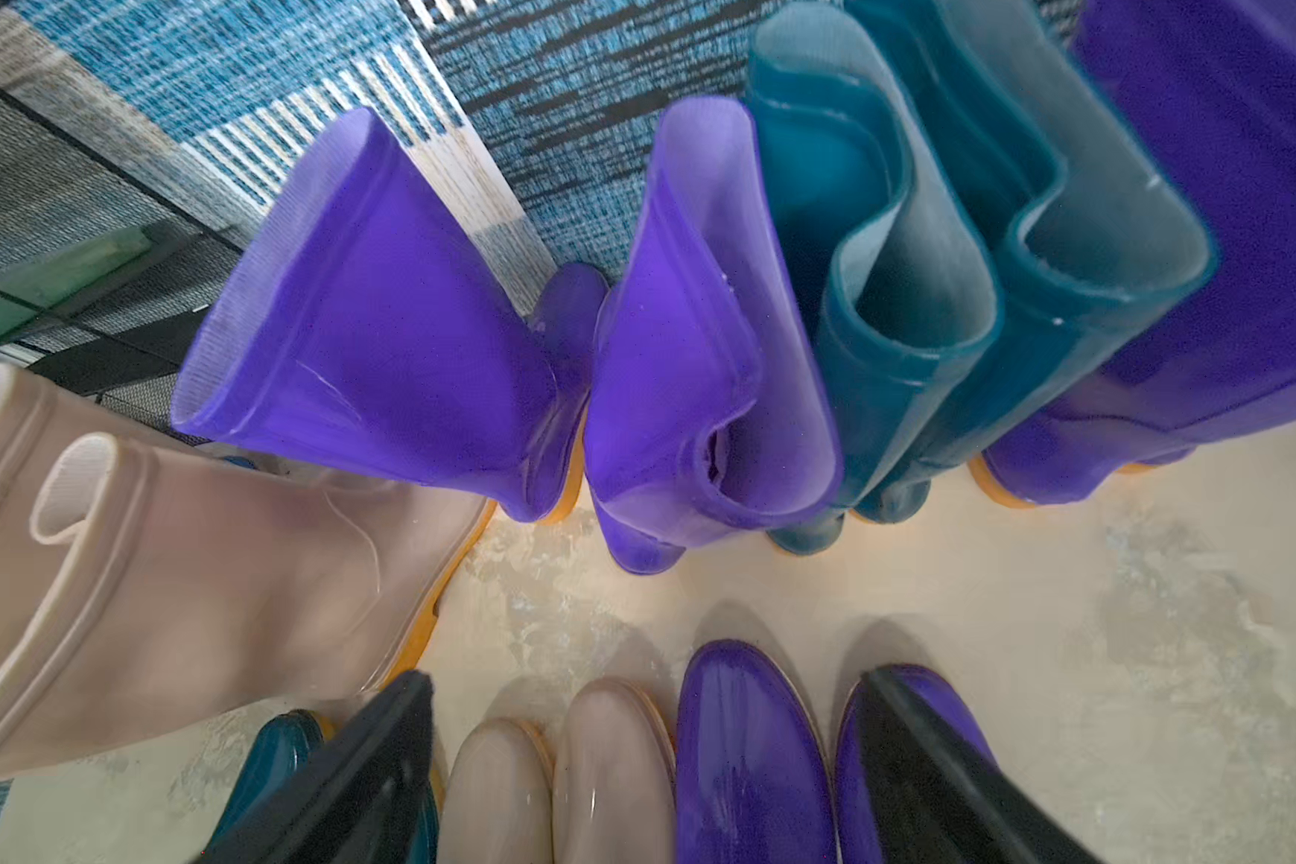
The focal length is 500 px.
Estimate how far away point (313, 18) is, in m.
0.319
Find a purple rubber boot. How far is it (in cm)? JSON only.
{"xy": [754, 804], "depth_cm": 28.3}
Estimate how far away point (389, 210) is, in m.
0.257
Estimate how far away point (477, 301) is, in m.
0.314
